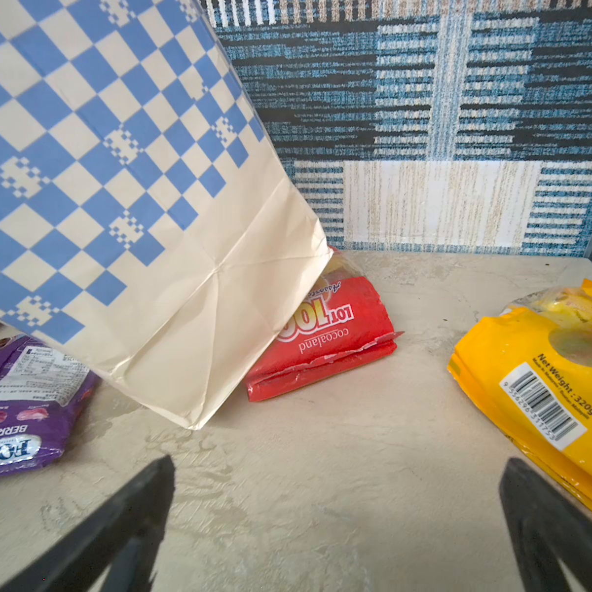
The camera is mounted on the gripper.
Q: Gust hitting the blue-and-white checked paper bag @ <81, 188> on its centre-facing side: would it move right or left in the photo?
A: Left
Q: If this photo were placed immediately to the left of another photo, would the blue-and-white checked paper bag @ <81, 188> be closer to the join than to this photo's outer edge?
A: No
